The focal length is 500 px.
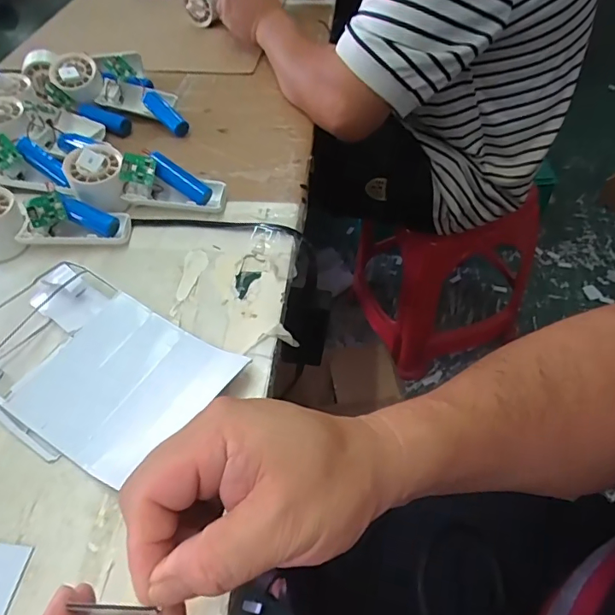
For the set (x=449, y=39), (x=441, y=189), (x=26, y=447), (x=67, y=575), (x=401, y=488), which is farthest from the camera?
(x=441, y=189)

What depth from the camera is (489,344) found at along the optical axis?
116.6 cm

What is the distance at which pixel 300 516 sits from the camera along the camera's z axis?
0.20 m

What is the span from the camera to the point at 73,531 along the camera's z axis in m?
0.33

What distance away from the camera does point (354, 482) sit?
0.720ft

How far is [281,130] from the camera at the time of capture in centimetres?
61.3

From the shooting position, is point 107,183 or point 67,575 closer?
point 67,575

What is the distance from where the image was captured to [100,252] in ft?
1.62

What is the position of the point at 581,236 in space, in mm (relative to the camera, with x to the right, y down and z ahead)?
(795, -207, 1439)

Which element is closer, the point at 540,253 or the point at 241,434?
the point at 241,434

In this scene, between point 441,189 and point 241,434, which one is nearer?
point 241,434

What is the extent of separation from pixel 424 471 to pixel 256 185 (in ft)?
1.29

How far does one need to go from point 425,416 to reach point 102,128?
1.813 ft

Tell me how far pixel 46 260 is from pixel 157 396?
8.23 inches

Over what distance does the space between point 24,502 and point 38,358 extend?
0.12 meters

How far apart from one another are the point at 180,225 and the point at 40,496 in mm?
276

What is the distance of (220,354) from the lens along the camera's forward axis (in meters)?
0.40

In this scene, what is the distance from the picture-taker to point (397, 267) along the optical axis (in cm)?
143.5

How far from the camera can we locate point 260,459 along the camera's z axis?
0.21m

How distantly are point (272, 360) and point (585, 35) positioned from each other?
0.60m

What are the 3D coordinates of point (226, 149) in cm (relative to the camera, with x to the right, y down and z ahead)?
(-9.8, -19.1, 60.1)

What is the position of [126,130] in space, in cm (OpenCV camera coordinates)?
(-22.7, -22.3, 62.3)

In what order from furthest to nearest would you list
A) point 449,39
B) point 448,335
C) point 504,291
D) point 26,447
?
point 504,291
point 448,335
point 449,39
point 26,447
